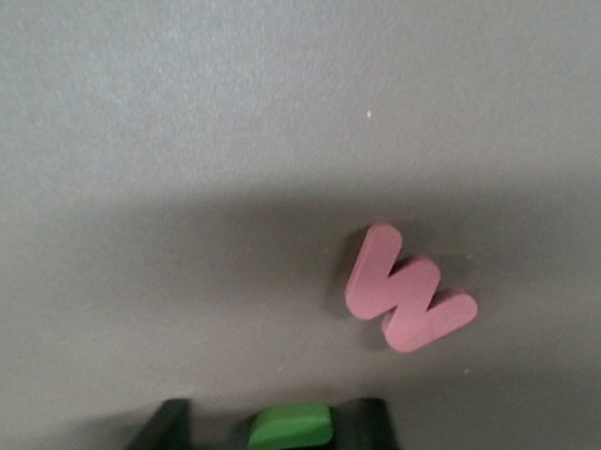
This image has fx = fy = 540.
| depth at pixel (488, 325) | 15.1 cm. |
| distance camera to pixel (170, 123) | 14.2 cm. |
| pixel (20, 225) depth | 14.5 cm. |
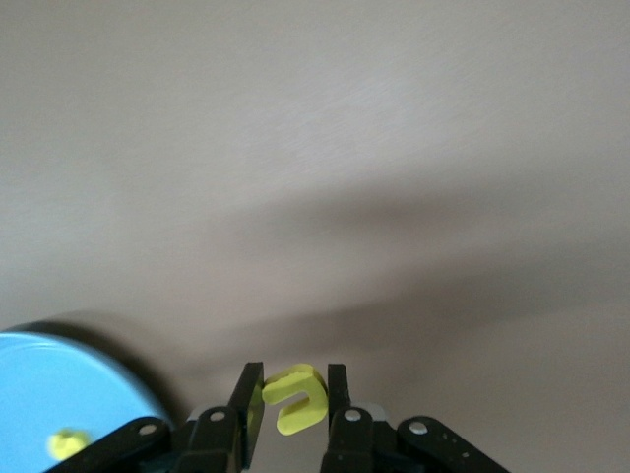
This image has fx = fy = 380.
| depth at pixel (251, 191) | 22.4 cm. |
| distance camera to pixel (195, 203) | 22.9 cm. |
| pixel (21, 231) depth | 24.6 cm. |
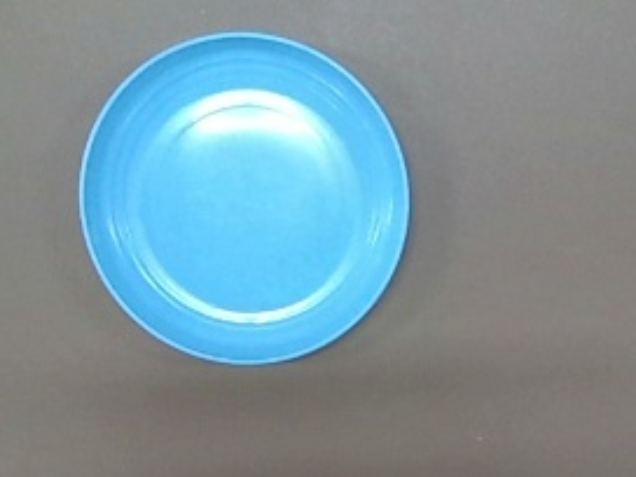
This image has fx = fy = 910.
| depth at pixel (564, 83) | 56.1 cm. |
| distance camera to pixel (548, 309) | 57.3 cm. |
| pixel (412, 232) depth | 57.3 cm. |
